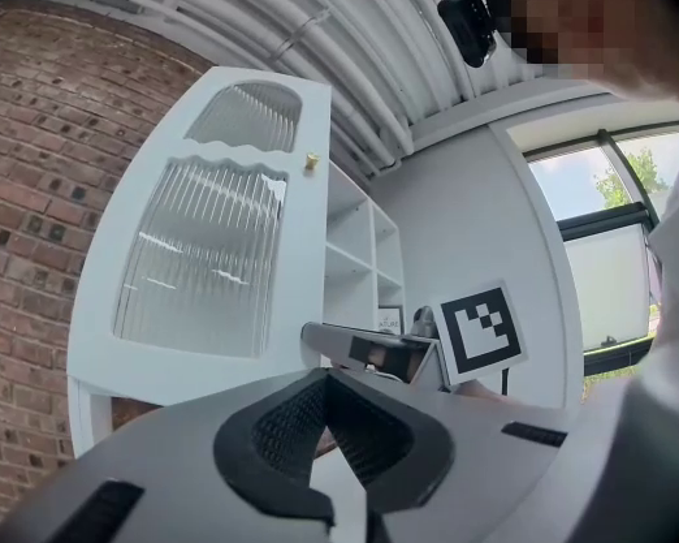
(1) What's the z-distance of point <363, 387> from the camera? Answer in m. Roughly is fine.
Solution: ~0.09 m
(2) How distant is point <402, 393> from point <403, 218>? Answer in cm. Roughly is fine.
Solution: ~142 cm
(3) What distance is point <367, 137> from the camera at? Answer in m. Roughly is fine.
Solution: ~1.08 m
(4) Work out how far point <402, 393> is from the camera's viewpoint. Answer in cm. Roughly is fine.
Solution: ~8 cm
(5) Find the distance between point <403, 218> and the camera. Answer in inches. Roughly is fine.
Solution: ~53 in
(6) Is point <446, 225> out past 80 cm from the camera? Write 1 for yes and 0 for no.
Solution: 1
